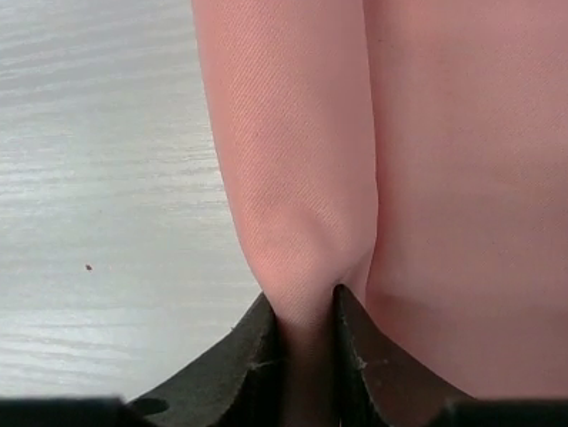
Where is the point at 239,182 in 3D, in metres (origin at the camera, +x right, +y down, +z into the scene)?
(-0.010, -0.007, 0.128)

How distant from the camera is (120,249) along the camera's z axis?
0.570 ft

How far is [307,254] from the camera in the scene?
12.6 centimetres

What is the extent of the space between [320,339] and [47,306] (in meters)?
0.106

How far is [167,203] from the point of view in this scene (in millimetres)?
164

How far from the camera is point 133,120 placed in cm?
16.0

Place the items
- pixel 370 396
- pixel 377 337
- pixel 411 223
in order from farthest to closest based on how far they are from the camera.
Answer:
pixel 411 223
pixel 377 337
pixel 370 396

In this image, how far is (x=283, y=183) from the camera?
125 mm

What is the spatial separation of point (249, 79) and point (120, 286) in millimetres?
88

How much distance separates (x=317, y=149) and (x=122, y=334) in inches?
3.91

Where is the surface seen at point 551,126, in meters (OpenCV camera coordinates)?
(0.061, -0.020, 0.125)

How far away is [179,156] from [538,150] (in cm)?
9.4

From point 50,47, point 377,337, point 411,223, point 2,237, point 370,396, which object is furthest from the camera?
point 2,237

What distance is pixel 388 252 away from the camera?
0.475 feet

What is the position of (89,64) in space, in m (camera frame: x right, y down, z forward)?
(-0.054, -0.041, 0.160)

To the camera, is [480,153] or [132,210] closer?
[480,153]

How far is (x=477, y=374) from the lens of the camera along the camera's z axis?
0.482ft

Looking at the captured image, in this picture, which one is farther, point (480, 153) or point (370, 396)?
point (480, 153)

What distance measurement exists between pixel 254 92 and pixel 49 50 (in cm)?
7.5

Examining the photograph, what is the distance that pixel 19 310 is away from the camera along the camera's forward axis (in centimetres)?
19.4

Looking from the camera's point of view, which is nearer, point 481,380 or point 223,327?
point 481,380

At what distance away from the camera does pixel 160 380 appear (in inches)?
7.23

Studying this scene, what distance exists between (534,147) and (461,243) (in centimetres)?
2.9
